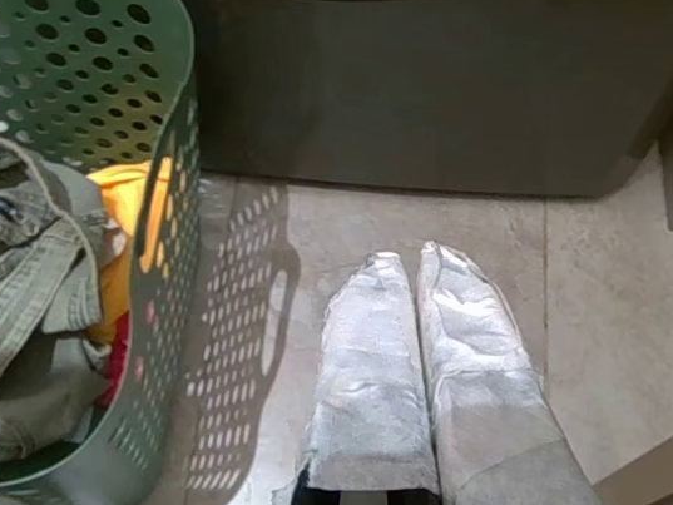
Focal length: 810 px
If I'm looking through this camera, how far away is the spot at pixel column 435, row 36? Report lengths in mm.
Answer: 650 millimetres
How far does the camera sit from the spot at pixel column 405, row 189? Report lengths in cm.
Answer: 88.7 centimetres
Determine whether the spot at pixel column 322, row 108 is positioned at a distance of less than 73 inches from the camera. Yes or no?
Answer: yes
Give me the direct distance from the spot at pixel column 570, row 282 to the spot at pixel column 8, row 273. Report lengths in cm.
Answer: 54.8 centimetres
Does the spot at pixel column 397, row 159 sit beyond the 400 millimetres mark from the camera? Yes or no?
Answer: yes
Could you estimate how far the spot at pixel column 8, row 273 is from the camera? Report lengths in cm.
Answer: 64.9 centimetres
